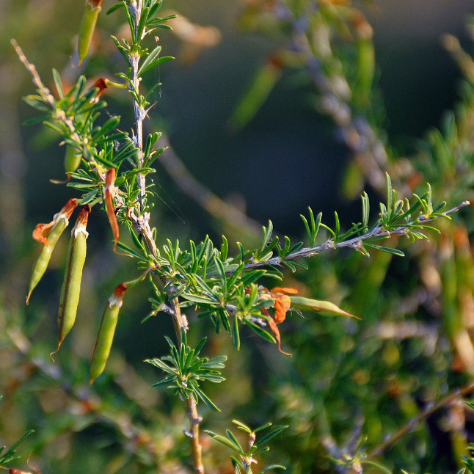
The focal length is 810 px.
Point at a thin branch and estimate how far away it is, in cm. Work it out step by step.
Location: (354, 241)
Edges: (226, 271), (468, 203)
Size in the image = √((468 - 226)² + (271 - 203)²) = 251 px
Real size ≈ 5.4 cm
Depth = focal length · real size / size in the image = 810 · 5.4 / 251 = 17.4 cm
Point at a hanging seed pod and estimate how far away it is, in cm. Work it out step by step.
Location: (73, 275)
Edges: (57, 350), (85, 206)
Size in the image = √((85 - 57)² + (350 - 206)²) = 147 px
Real size ≈ 3.1 cm
Depth = focal length · real size / size in the image = 810 · 3.1 / 147 = 17.1 cm
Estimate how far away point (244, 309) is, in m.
0.16
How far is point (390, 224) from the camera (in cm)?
17.4
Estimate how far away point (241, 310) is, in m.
0.16
